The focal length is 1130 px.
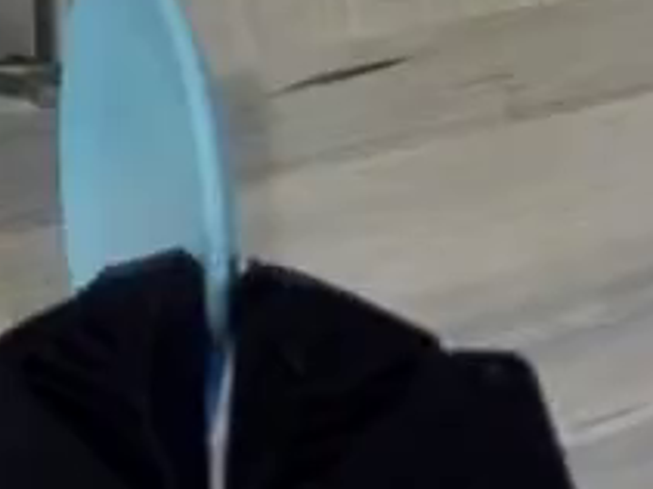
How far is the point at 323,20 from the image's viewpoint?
0.429 m

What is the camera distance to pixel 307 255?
0.445 m

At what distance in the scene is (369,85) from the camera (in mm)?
441

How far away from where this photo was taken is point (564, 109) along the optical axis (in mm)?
478

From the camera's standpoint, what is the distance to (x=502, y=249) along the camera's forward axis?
0.478m

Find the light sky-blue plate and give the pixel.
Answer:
(140,109)

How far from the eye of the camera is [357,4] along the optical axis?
43.4 centimetres

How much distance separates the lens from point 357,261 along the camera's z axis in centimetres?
45.3

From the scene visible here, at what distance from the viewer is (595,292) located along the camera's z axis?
0.500m
